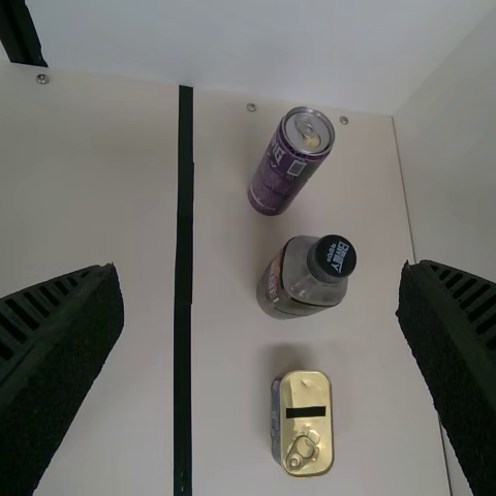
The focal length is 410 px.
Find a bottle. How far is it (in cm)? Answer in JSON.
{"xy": [304, 279], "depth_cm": 36.0}
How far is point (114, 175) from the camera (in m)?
0.475
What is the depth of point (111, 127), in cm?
49.1
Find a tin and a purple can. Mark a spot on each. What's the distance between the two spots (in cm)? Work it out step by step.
Tin: at (302, 419), depth: about 41.0 cm
Purple can: at (304, 136), depth: about 38.9 cm
Offset across the image: about 27.9 cm
Depth offset = 41.0 - 38.9 = 2.1 cm
Distance = sqrt(offset across the image^2 + depth offset^2) = sqrt(27.9^2 + 2.1^2) = 28.0 cm
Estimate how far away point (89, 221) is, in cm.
45.0
